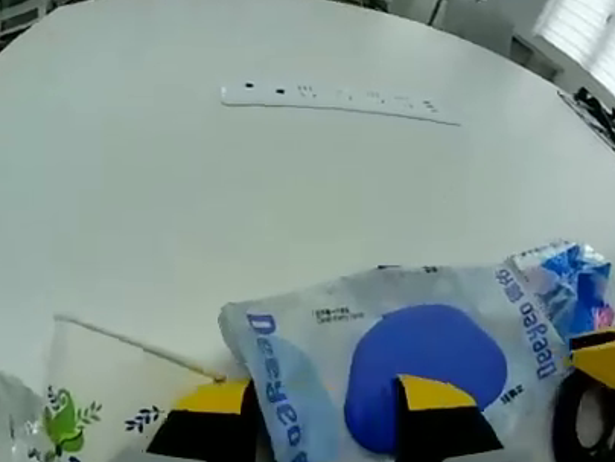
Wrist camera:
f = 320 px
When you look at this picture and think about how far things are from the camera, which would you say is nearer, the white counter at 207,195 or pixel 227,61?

the white counter at 207,195

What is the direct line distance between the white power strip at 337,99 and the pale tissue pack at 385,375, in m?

0.279 metres

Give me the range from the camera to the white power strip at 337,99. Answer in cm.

32.6 centimetres

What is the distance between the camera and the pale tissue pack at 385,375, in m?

0.147 metres

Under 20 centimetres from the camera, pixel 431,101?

no

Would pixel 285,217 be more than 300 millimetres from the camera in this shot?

no

